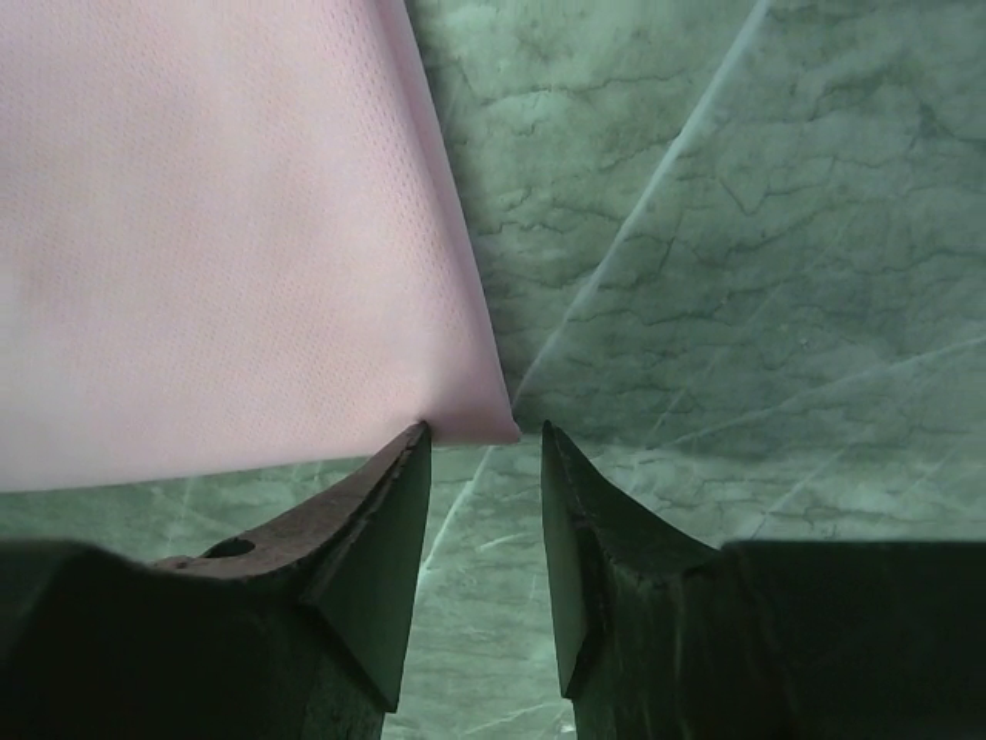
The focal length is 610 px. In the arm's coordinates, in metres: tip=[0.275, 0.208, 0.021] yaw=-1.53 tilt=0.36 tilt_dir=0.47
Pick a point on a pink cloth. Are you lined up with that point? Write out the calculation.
Pink cloth: at (241, 289)
Spot straight below the gripper: (486, 432)
Gap right in the image ≈ -0.055 m
Gap up in the image ≈ 0.037 m
Image right, in the arm's axes = (cos(yaw), sin(yaw)) = (cos(-1.53), sin(-1.53)) = (0.041, -0.999)
Image up, in the arm's axes = (-sin(yaw), cos(yaw)) = (0.999, 0.041)
Move = gap right × image right + gap up × image up = -0.055 × (0.041, -0.999) + 0.037 × (0.999, 0.041) = (0.035, 0.056) m
Target = tip + move = (0.275, 0.208) + (0.035, 0.056) = (0.310, 0.264) m
Distance to move = √(0.035² + 0.056²) = 0.066 m
Lined up (within 0.02 m)? 0.066 ≥ 0.02, so no
